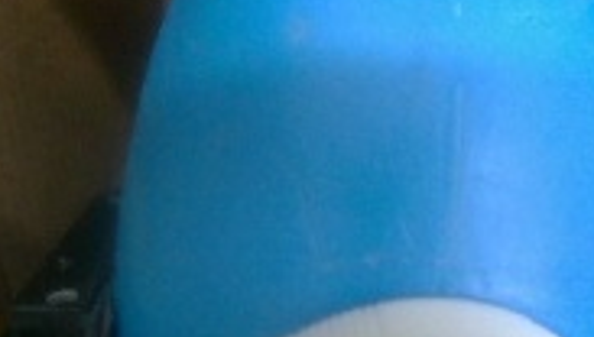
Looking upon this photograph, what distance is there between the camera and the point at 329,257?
6.4cm

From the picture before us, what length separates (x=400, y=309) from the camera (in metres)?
0.06

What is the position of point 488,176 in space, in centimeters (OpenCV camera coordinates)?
(1.7, 0.1, 6.3)

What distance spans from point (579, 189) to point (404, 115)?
0.02 m

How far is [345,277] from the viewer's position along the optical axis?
6.4 cm

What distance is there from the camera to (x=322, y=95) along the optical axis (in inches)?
2.51

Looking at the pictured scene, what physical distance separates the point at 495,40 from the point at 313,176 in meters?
0.02

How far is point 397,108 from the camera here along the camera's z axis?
63 mm

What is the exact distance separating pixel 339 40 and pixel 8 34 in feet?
0.14

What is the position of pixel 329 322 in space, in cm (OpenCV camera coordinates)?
(0.3, 1.4, 6.3)

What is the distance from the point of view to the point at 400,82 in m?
0.06

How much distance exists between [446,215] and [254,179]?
0.70 inches

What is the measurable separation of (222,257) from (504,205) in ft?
0.09

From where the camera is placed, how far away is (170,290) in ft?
0.23

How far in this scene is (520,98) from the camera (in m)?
0.06

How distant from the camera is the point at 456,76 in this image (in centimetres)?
6.3

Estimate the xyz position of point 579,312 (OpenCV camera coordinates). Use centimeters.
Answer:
(2.6, 1.3, 6.5)
